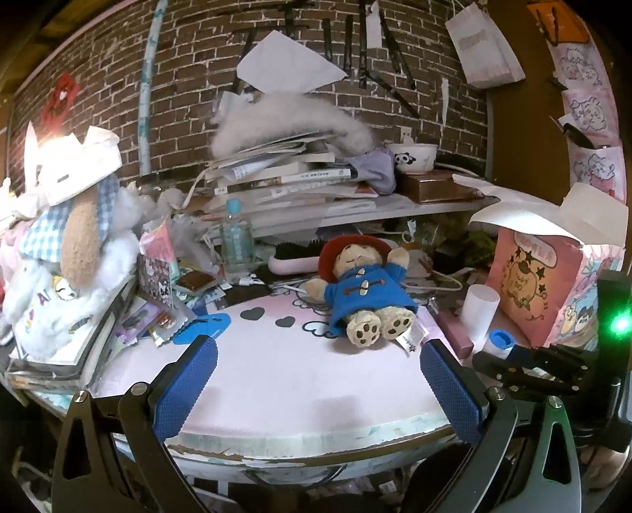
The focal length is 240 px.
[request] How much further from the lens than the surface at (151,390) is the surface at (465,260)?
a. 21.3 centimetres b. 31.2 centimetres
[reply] b
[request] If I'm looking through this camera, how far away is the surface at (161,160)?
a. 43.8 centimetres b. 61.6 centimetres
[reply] b
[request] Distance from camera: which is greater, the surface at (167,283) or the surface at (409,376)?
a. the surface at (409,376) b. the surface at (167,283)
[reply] b
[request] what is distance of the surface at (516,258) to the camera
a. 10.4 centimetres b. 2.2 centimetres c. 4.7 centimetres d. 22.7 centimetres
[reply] d
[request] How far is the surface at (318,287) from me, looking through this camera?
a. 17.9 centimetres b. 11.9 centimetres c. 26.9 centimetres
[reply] c
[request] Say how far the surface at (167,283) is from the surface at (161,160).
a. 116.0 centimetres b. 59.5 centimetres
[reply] b
